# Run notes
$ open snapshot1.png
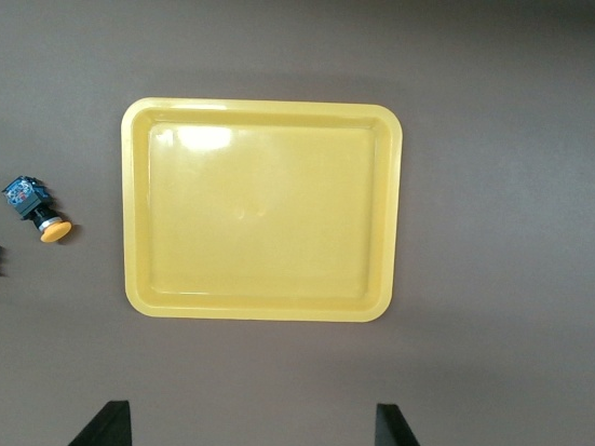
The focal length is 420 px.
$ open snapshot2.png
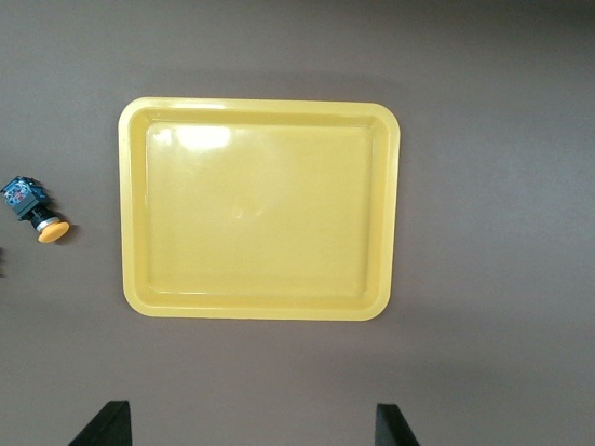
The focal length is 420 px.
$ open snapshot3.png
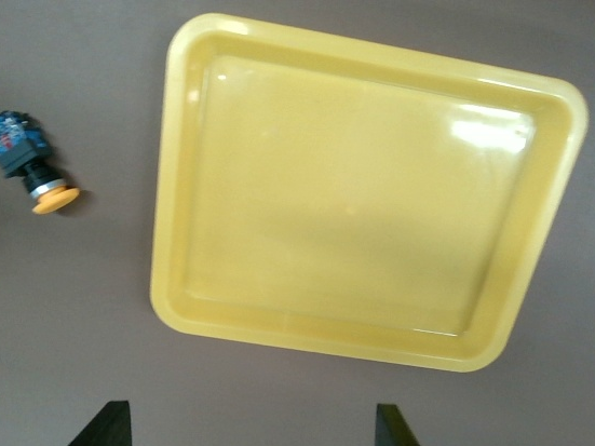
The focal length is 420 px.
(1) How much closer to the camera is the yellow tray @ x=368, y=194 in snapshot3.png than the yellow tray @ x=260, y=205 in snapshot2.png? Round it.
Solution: 16 cm.
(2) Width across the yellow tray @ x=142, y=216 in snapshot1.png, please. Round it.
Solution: Roughly 33 cm.
